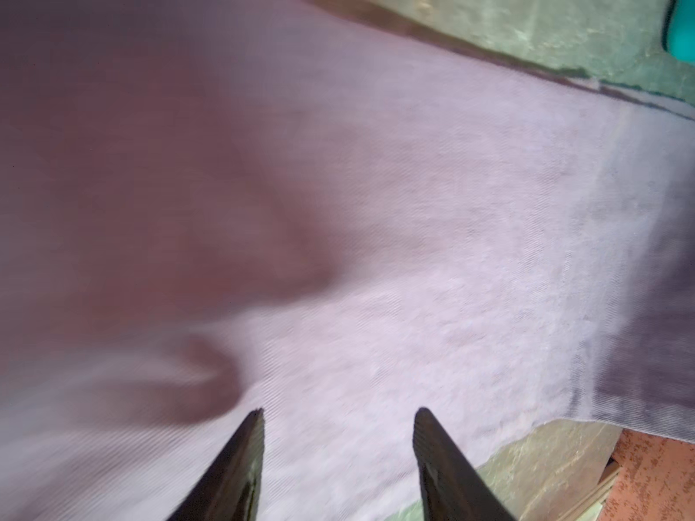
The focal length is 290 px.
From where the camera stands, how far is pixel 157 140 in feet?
0.261

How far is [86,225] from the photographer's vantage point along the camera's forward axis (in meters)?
0.078

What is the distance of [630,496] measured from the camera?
50.1 cm

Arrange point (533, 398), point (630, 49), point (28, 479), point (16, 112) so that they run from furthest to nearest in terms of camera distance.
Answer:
point (533, 398), point (630, 49), point (28, 479), point (16, 112)

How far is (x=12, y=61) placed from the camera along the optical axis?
0.063 meters

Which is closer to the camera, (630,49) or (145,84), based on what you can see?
(145,84)

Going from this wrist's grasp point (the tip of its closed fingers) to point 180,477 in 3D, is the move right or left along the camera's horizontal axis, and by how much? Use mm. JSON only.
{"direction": "left", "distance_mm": 63}

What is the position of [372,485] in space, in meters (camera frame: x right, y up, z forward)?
(0.014, -0.123, 0.172)

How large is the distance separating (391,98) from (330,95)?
0.077 ft

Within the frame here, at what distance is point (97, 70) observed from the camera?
7.0 cm

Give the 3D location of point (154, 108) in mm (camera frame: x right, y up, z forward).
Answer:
(-52, 38, 77)

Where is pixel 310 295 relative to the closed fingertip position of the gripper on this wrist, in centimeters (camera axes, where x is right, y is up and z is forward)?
(-1.2, 3.7, 2.4)

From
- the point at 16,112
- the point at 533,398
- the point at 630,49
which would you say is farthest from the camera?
the point at 533,398

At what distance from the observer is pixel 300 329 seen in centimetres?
12.1

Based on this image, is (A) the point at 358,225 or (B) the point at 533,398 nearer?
(A) the point at 358,225

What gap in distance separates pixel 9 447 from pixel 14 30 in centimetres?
10.5

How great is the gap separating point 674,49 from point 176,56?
28.0 centimetres

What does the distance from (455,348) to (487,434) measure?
0.110 meters

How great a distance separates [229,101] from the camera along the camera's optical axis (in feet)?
0.277

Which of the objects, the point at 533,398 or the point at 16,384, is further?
the point at 533,398

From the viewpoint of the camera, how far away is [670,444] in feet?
1.494

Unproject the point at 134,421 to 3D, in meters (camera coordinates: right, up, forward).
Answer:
(-0.074, -0.052, 0.100)

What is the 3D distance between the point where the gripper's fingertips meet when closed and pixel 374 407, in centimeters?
6.0

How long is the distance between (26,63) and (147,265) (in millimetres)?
51

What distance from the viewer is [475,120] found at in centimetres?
12.7

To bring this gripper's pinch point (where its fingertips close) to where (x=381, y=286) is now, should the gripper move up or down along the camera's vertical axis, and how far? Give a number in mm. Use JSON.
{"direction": "up", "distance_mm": 40}
